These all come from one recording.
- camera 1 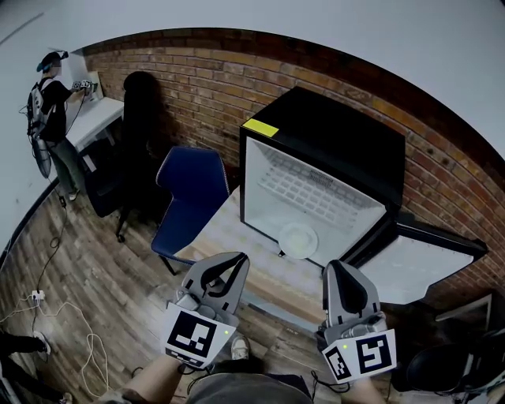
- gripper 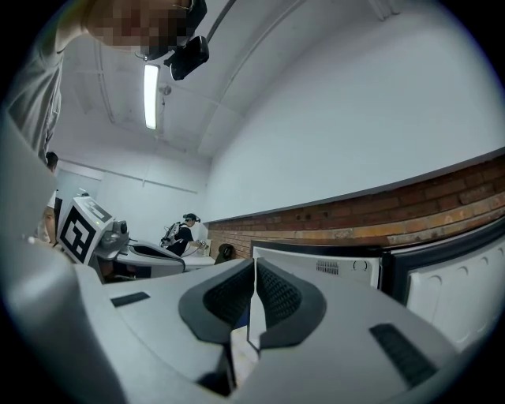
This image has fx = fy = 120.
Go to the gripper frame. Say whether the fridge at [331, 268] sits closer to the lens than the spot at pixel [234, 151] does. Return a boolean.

true

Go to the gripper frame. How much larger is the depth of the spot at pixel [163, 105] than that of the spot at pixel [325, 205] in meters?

0.87

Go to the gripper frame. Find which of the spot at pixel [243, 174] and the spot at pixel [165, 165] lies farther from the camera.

spot at pixel [165, 165]

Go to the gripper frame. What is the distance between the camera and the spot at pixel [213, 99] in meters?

1.43

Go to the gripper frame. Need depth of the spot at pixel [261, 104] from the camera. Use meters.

1.31

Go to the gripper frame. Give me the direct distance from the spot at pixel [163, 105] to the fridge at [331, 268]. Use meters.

3.01

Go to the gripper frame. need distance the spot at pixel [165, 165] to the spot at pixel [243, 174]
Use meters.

2.36

